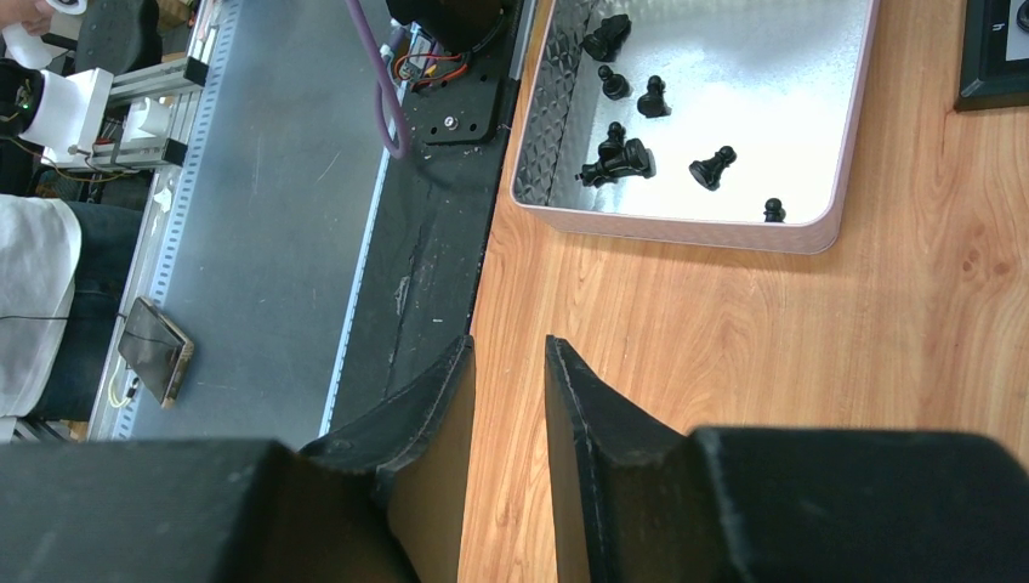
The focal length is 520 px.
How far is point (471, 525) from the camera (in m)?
0.346
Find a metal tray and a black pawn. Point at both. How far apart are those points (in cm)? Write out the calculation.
Metal tray: pixel (759, 61), depth ~ 29.5 cm
Black pawn: pixel (709, 169), depth ~ 29.2 cm
Gap across the image ~ 7.0 cm
Depth gap = 29.5 - 29.2 = 0.3 cm
Distance = sqrt(gap across the image**2 + depth gap**2) = sqrt(7.0**2 + 0.3**2) = 7.0 cm
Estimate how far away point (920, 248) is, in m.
0.241
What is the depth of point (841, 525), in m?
0.030
